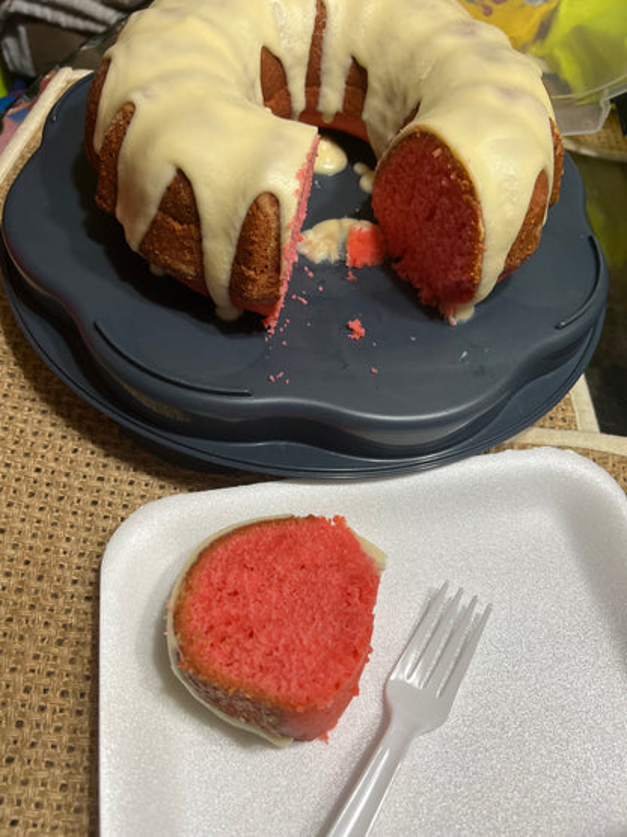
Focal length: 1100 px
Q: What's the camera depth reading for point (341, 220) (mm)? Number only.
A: 522
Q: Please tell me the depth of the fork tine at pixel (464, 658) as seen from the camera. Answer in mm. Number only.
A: 418
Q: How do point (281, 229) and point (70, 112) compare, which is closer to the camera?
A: point (281, 229)
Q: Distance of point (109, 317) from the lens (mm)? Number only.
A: 465
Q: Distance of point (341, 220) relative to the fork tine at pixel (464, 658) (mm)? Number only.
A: 216
